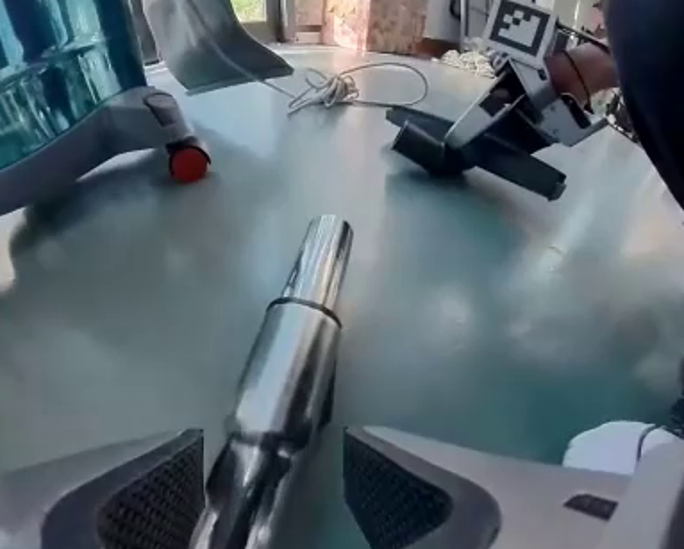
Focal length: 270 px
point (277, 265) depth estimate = 20.3 cm
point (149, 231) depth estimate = 21.1 cm
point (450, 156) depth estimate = 32.4 cm
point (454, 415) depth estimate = 14.7 cm
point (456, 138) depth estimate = 30.9 cm
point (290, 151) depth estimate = 34.2 cm
